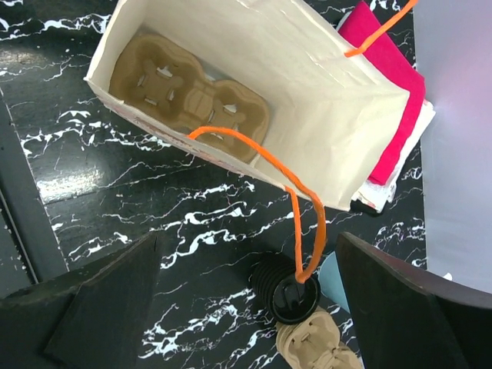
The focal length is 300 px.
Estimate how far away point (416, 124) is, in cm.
57.9
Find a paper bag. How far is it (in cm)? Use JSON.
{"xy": [337, 111], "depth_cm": 31.2}
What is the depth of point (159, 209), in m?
0.45
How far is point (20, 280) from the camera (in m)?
0.39
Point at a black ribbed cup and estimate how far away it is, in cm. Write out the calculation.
Pixel: (289, 300)
Opposite edges: (256, 267), (312, 312)
Apparent size = sqrt((312 - 256)^2 + (312 - 267)^2) = 72 px
Actual size ≈ 11.4 cm
Distance from the camera = focal length * actual size / apparent size = 300 * 11.4 / 72 = 47.5 cm
